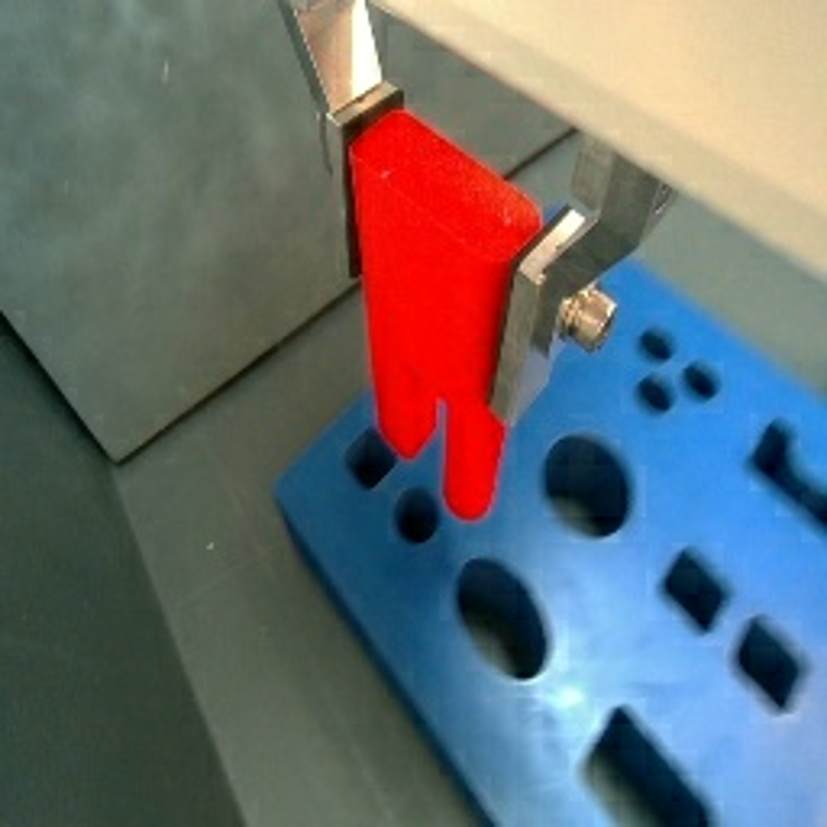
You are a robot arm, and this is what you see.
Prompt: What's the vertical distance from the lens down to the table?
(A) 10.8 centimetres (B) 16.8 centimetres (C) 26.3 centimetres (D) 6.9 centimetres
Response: (C)

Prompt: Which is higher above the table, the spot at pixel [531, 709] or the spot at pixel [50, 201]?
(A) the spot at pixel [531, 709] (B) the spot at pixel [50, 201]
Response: (B)

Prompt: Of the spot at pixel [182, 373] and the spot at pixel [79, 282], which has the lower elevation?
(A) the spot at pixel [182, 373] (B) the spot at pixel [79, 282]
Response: (A)

